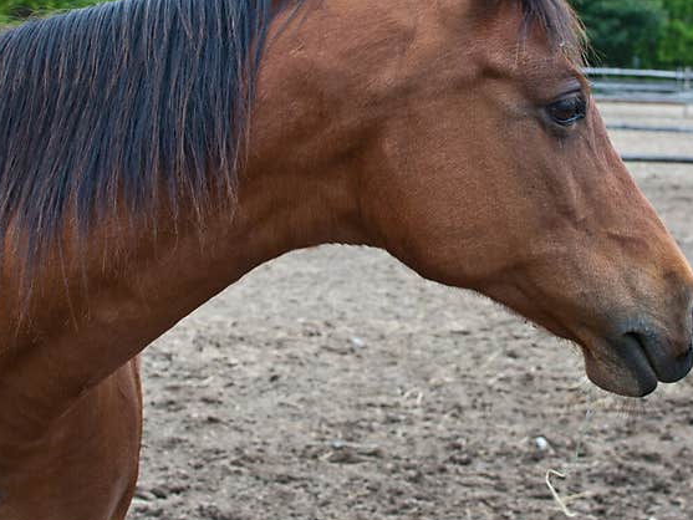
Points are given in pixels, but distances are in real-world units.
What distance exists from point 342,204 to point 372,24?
33cm

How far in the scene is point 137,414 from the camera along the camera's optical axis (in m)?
2.41

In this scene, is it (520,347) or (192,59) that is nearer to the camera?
(192,59)

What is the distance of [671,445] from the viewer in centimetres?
457

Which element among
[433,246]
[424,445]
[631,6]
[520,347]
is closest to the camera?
[433,246]

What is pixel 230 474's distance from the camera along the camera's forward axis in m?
4.37

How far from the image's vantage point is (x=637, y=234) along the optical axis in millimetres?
1839

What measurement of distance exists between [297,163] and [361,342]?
435cm

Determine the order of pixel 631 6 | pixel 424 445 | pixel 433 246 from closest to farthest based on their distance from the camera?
pixel 433 246, pixel 424 445, pixel 631 6

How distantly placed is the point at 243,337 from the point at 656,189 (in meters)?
7.52

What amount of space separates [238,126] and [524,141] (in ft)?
1.64

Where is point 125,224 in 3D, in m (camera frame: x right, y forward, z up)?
(-0.38, 1.80, 0.06)

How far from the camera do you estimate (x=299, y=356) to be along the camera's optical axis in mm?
5886

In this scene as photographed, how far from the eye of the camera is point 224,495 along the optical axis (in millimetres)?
4166

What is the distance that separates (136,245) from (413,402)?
3.49 m

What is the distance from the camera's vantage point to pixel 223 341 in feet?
20.5

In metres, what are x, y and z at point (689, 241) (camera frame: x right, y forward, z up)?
(3.04, 8.97, 0.16)

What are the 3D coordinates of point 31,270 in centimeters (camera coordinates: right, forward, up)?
(-54, 181, -2)

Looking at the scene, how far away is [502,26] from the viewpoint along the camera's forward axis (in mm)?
1795

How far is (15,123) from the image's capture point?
187 centimetres

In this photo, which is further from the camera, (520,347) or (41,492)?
(520,347)

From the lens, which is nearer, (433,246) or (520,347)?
(433,246)

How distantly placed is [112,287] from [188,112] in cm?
34
